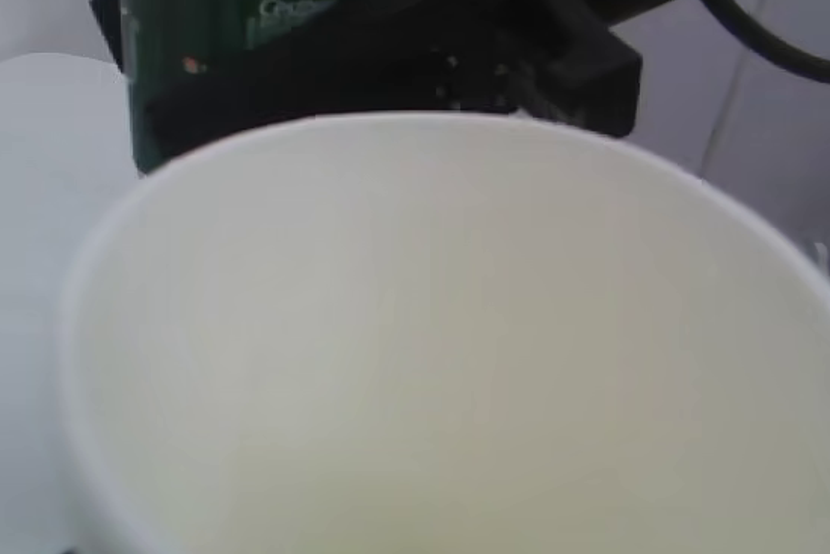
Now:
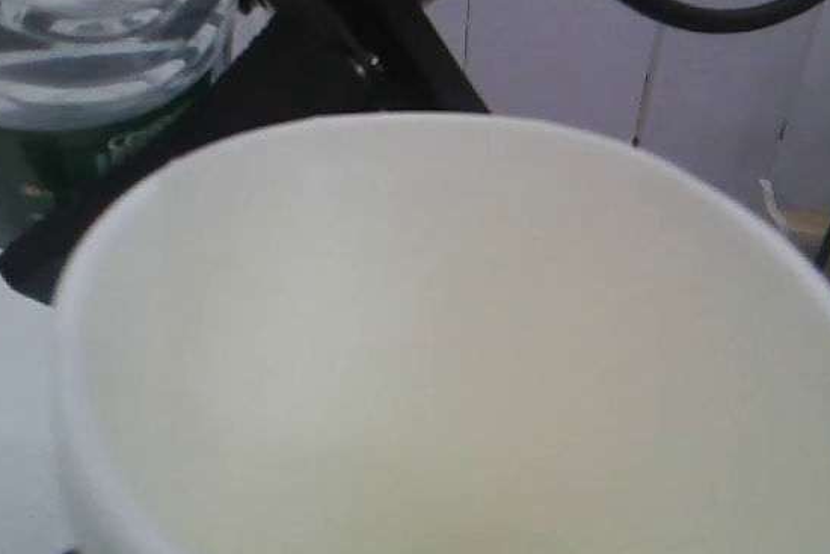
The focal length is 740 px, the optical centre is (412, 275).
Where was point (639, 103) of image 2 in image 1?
[704, 150]
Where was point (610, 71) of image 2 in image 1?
[679, 115]
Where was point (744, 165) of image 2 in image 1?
[803, 224]
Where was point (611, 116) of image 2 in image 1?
[675, 160]
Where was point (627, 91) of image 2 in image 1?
[693, 136]
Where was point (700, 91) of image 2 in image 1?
[767, 145]
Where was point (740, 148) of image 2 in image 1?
[800, 207]
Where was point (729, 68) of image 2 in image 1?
[799, 126]
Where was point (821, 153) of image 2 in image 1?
out of view
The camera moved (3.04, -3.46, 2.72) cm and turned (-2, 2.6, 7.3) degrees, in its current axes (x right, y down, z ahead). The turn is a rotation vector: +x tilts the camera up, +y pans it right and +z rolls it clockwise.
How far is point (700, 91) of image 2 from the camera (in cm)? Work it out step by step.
Same point in image 1: (767, 145)
Lens distortion: small
Corrected for the turn = (767, 145) rotated by (2, -2.6, -7.3) degrees = (709, 80)
Disparity in y = 80 - 91 = -11 px
Pixels from centre = 80 - 275 = -195 px
Depth = (focal length * move down - pixels from centre * move ahead) / disparity = (740 * (-3.46) - (-195) * 2.72) / (-11) = (-2560.4 - (-530.4)) / (-11) = -2030 / (-11) = 184.5 cm
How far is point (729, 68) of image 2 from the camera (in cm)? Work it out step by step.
Same point in image 1: (799, 126)
Lens distortion: small
Corrected for the turn = (799, 126) rotated by (2, -2.6, -7.3) degrees = (737, 57)
Disparity in y = 57 - 68 = -11 px
Pixels from centre = 57 - 275 = -218 px
Depth = (focal length * move down - pixels from centre * move ahead) / disparity = (740 * (-3.46) - (-218) * 2.72) / (-11) = (-2560.4 - (-592.96)) / (-11) = -1967.44 / (-11) = 178.9 cm
